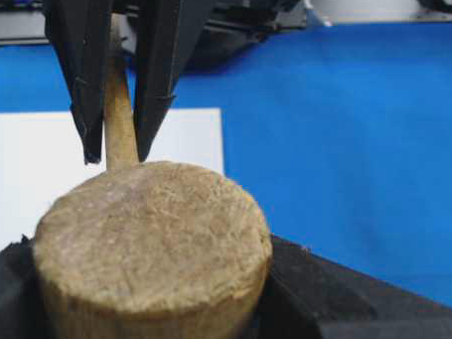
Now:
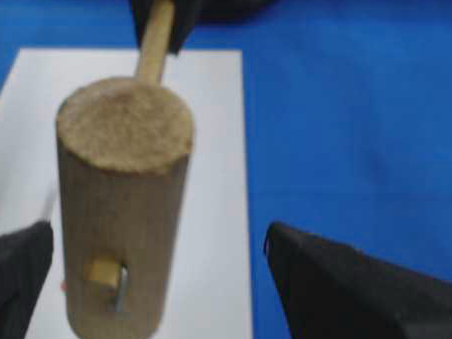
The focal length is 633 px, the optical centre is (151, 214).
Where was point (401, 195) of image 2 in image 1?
[405, 275]
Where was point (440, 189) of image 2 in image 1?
[447, 266]
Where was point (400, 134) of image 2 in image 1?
[398, 200]
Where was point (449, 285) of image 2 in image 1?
on the gripper
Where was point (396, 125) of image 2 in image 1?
[393, 189]
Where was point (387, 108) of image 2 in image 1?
[382, 169]
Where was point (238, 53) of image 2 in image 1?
[216, 112]
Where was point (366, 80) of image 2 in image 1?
[356, 135]
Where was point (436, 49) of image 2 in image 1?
[429, 95]
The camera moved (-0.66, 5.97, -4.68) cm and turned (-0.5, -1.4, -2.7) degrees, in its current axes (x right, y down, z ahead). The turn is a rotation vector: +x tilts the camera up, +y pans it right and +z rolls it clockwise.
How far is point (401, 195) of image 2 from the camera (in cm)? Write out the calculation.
Same point in image 1: (405, 275)
Lens distortion: small
Without the rotation = (405, 275) rotated by (0.5, 1.4, 2.7) degrees = (420, 282)
Shift in y = 282 − 195 = 87 px
Pixels from centre = 282 − 214 = 68 px
Depth = (focal length × move down − pixels from centre × move ahead) ÷ shift = (633 × 5.97 − 68 × (-4.68)) ÷ 87 = (3779.01 − (-318.24)) ÷ 87 = 4097.25 ÷ 87 = 47.1 cm
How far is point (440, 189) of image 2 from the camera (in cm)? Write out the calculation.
Same point in image 1: (447, 266)
Lens distortion: small
Without the rotation = (447, 266) rotated by (0.5, 1.4, 2.7) degrees = (463, 275)
Shift in y = 275 − 189 = 86 px
Pixels from centre = 275 − 214 = 61 px
Depth = (focal length × move down − pixels from centre × move ahead) ÷ shift = (633 × 5.97 − 61 × (-4.68)) ÷ 86 = (3779.01 − (-285.48)) ÷ 86 = 4064.49 ÷ 86 = 47.3 cm
